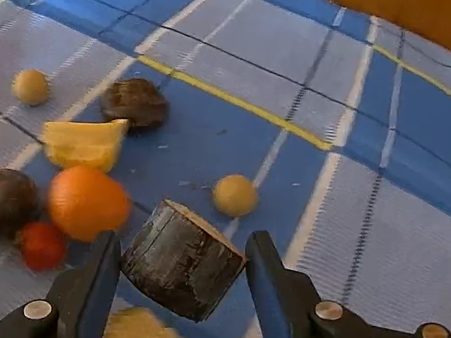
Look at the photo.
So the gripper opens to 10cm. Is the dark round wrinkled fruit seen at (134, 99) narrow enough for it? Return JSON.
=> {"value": true}
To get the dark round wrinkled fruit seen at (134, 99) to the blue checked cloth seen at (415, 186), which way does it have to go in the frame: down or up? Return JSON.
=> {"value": "down"}
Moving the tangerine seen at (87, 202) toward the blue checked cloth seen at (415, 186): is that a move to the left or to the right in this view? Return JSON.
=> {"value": "right"}
